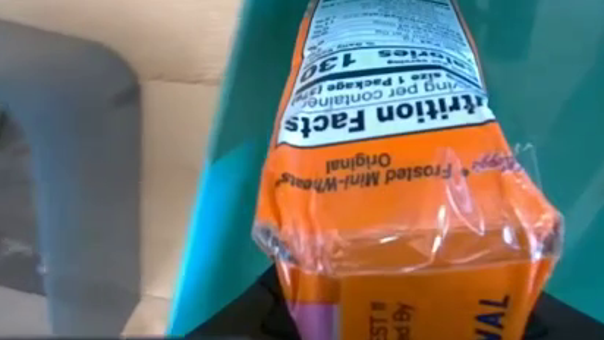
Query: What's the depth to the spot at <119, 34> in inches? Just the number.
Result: 9.1
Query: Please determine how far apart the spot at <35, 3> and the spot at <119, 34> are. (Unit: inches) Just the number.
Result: 1.7
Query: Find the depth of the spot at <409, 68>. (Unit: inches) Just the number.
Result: 3.0
